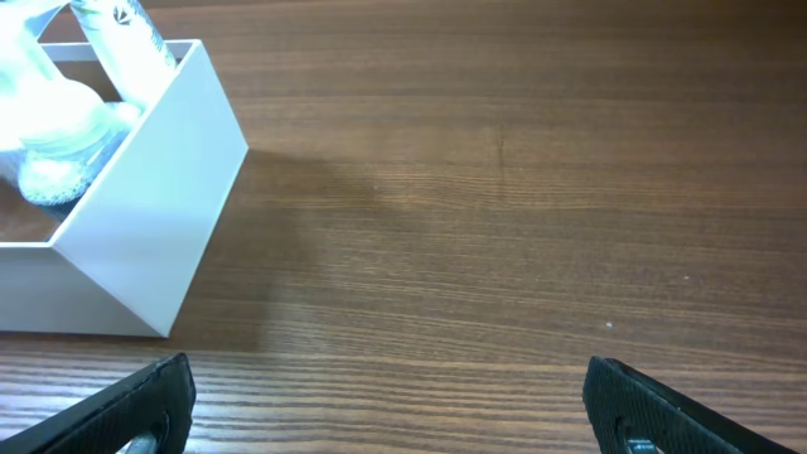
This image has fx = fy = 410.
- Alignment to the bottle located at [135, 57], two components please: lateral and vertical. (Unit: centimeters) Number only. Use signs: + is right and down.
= -15.9, -6.2
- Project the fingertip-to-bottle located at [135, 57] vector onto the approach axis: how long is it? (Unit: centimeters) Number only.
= 18.8
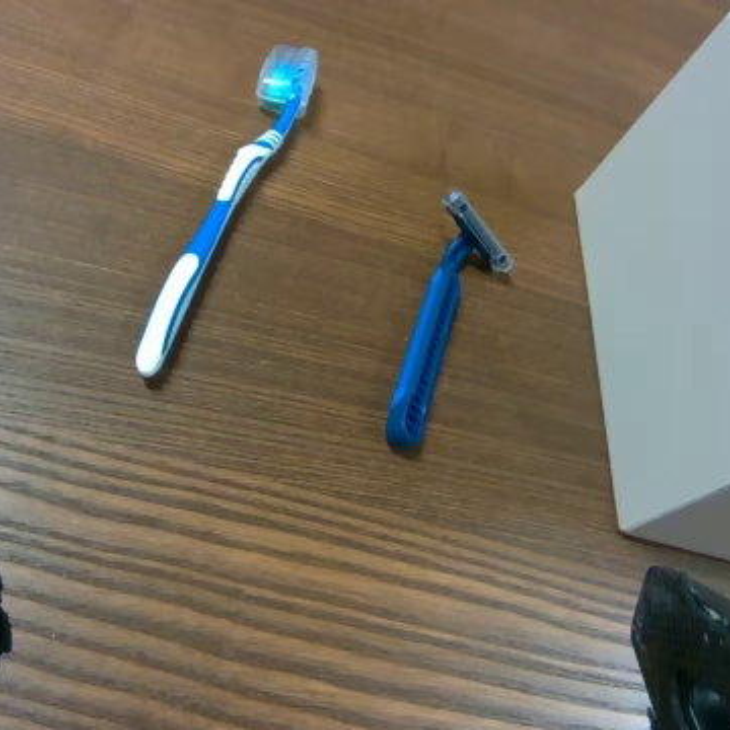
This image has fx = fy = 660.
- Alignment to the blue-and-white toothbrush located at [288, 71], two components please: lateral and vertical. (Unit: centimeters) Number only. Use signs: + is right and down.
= -1.5, -6.1
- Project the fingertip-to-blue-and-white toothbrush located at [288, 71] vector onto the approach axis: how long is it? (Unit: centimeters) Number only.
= 25.5
